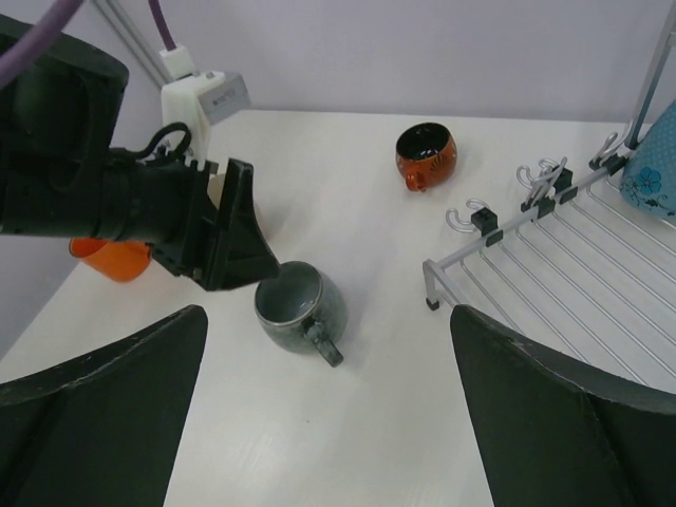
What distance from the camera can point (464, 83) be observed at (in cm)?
59.6

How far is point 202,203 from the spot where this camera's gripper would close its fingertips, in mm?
189

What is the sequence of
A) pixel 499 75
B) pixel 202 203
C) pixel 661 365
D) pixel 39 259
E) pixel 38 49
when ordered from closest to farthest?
pixel 38 49 → pixel 202 203 → pixel 661 365 → pixel 499 75 → pixel 39 259

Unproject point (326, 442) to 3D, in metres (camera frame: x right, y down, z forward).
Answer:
(-0.011, 0.193, 0.431)

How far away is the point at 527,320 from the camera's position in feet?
1.421

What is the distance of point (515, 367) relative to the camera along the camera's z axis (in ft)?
0.321

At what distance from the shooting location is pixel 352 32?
1.974 feet

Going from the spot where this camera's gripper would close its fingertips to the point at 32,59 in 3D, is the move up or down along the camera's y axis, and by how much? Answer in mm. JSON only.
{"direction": "up", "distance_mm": 110}

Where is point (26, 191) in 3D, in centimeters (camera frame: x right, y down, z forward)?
(-17.5, -3.7, 23.0)

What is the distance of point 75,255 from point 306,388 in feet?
1.359

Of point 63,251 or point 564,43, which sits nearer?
point 564,43

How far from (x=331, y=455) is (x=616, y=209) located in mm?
418

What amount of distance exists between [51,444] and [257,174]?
68.0 cm

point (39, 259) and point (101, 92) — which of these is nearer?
point (101, 92)

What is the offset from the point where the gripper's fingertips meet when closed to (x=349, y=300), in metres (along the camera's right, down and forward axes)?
(0.018, 0.034, 0.369)

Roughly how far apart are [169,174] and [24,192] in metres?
0.088

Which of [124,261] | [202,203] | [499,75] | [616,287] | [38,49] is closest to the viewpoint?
[38,49]

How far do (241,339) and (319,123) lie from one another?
414 mm

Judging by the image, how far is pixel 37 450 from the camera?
6.4 centimetres

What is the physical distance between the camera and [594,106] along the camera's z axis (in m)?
0.540

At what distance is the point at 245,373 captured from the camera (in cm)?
50.7

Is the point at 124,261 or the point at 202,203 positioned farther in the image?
the point at 124,261

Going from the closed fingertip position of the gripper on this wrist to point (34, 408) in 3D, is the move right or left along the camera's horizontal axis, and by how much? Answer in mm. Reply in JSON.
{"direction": "left", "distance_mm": 44}

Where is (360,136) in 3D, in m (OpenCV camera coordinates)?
(0.038, -0.199, 0.685)

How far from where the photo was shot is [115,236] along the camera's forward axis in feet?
0.917

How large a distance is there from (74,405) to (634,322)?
1.541 ft

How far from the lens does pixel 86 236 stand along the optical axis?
0.269 meters
